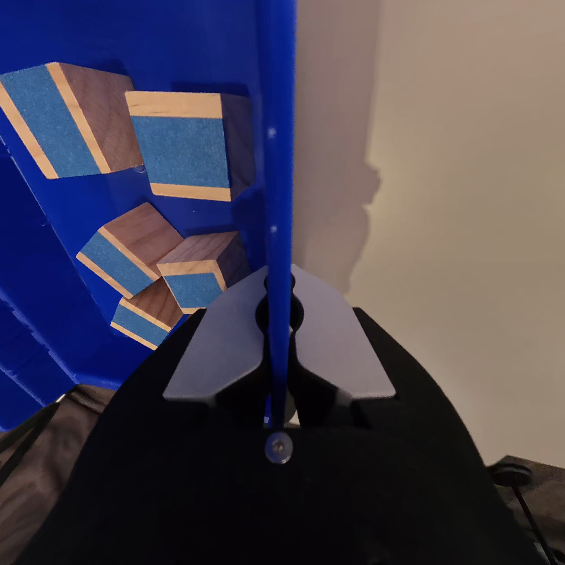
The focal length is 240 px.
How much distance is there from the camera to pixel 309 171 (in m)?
0.182

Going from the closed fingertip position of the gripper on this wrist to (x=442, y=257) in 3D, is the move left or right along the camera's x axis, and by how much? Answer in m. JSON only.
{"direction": "right", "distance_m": 0.136}

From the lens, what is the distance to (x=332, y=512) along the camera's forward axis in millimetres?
42

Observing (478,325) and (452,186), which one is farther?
(478,325)

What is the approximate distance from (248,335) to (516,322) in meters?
0.265

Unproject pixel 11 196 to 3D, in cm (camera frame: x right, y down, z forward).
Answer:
(-17.4, -5.5, 15.2)

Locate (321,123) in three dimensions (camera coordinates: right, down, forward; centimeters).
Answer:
(2.7, -11.0, 16.4)

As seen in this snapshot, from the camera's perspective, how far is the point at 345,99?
0.155 meters

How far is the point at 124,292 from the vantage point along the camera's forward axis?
145 millimetres

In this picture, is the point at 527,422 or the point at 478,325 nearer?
the point at 478,325

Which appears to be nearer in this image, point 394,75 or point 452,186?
point 394,75

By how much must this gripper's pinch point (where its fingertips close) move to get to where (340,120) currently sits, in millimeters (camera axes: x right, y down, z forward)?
(40, -104, 16)

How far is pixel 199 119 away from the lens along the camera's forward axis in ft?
0.287

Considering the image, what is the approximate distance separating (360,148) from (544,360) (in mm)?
275

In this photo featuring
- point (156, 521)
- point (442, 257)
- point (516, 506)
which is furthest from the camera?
point (516, 506)

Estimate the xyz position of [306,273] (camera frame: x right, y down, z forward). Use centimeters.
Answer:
(1.2, -0.4, 12.0)

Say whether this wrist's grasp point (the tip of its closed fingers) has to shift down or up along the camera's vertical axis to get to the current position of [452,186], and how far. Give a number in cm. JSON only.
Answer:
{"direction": "up", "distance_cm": 6.3}

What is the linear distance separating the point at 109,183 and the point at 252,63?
0.111 meters

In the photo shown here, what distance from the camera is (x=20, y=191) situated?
156 millimetres

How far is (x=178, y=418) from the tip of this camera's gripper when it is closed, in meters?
0.098

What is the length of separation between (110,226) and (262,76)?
120 mm

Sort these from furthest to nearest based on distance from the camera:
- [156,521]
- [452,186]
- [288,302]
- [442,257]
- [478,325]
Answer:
[478,325] → [442,257] → [452,186] → [288,302] → [156,521]

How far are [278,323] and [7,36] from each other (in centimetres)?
19.6

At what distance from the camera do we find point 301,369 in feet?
0.238

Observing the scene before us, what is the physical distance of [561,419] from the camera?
0.274m

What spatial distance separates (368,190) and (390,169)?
0.065 feet

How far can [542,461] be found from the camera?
316mm
